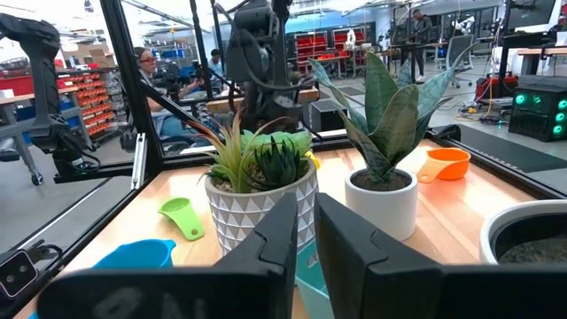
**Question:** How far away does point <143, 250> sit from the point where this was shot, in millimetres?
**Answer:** 346

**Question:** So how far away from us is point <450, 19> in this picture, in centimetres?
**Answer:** 461.2

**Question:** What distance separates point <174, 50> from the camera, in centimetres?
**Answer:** 431.1

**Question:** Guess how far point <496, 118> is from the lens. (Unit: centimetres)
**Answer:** 363.5

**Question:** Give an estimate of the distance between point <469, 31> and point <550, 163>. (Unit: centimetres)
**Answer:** 310.0

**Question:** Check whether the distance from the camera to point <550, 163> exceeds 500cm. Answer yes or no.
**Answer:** no

